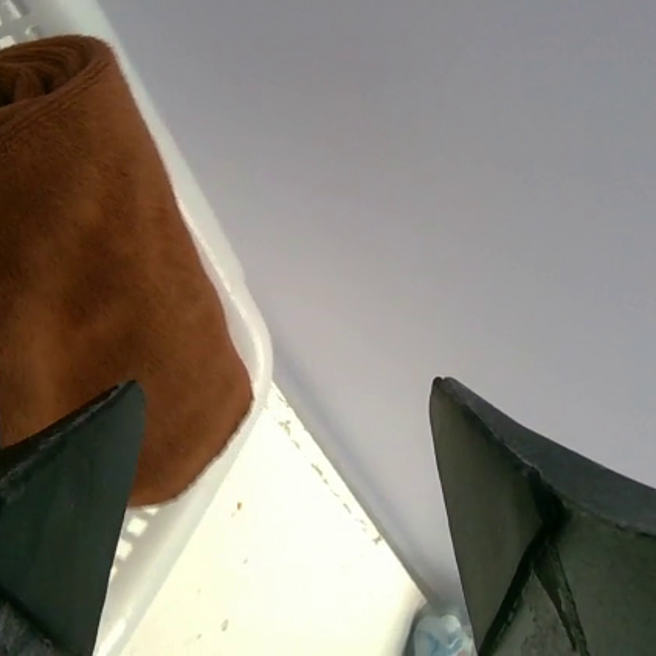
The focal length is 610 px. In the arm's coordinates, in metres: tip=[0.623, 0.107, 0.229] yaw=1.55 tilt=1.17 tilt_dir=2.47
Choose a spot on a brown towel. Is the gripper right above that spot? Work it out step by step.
Brown towel: at (30, 205)
Going straight down, the gripper lands at: (100, 362)
Offset right in the image ≈ -0.029 m
Offset up in the image ≈ 0.045 m
Image right, in the arm's axes = (cos(yaw), sin(yaw)) = (cos(1.55), sin(1.55)) = (0.021, 1.000)
Image up, in the arm's axes = (-sin(yaw), cos(yaw)) = (-1.000, 0.021)
Move = offset right × image right + offset up × image up = -0.029 × (0.021, 1.000) + 0.045 × (-1.000, 0.021) = (-0.046, -0.028) m
New position = tip + move = (0.623, 0.107) + (-0.046, -0.028) = (0.577, 0.079) m
Length of the move = √((-0.046)² + (-0.028)²) = 0.054 m
Lined up (within 0.02 m)? 0.054 ≥ 0.02, so no
